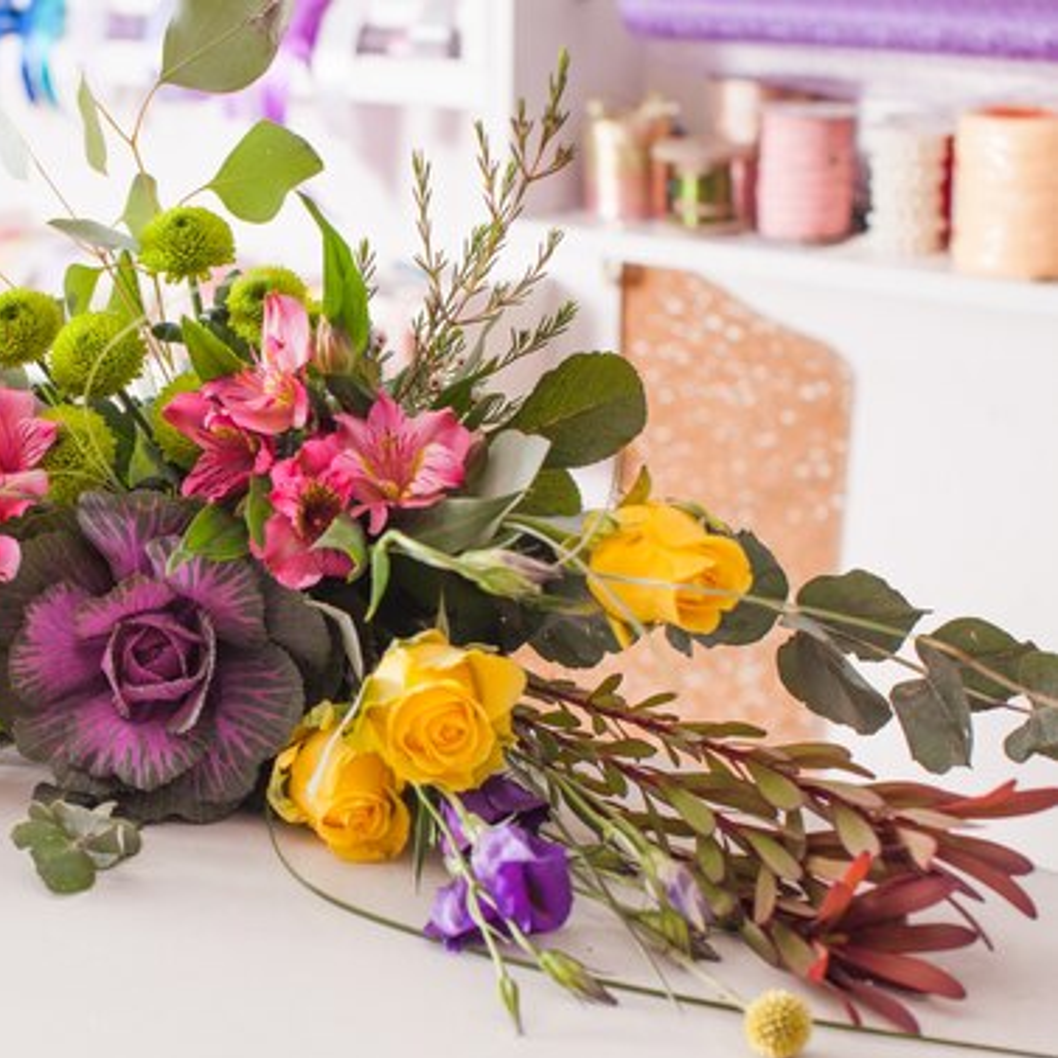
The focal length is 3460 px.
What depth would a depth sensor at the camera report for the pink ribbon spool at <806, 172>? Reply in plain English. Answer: The camera is 204 centimetres from the pink ribbon spool at <806, 172>.
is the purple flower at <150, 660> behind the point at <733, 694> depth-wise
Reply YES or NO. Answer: NO
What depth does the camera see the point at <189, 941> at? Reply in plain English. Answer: That's 118 centimetres.
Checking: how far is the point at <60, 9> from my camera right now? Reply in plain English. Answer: It's roughly 242 centimetres from the lens.
